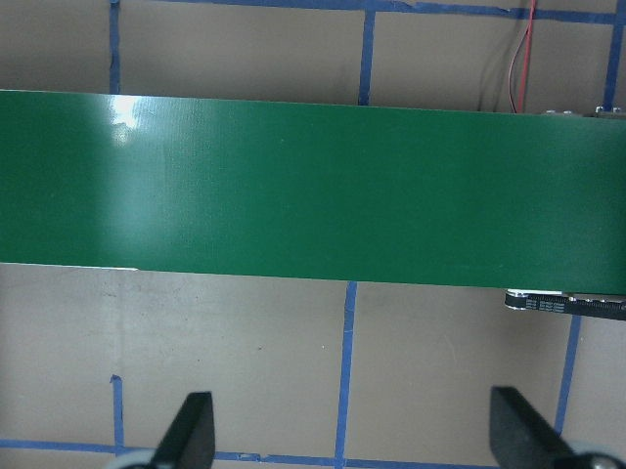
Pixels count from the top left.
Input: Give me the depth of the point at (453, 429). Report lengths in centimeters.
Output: 49.8 cm
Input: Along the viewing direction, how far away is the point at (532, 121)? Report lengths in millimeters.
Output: 371 mm
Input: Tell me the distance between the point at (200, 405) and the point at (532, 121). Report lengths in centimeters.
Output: 34.8 cm
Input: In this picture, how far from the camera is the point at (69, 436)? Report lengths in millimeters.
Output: 505 mm
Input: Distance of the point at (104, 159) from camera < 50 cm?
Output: yep
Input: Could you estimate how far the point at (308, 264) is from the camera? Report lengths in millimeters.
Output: 393 mm
